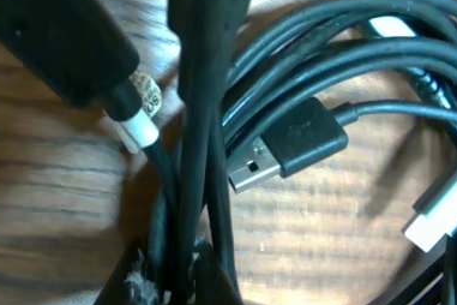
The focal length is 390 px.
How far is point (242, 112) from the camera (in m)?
0.092
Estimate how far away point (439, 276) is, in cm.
11.6
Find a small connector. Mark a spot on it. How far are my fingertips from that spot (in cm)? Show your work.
Where the fingertips would meet: at (173, 260), depth ≈ 9.5 cm
Small connector: at (305, 137), depth ≈ 9.9 cm
Ahead = object depth - fingertip depth = 9.9 - 9.5 = 0.4 cm
Right of the fingertips ≈ 3.3 cm
Down from the fingertips ≈ -3.0 cm
Straight-line distance = sqrt(ahead^2 + right^2 + down^2) = sqrt(0.4^2 + 3.3^2 + (-3.0)^2) = 4.5 cm
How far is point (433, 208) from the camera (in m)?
0.106
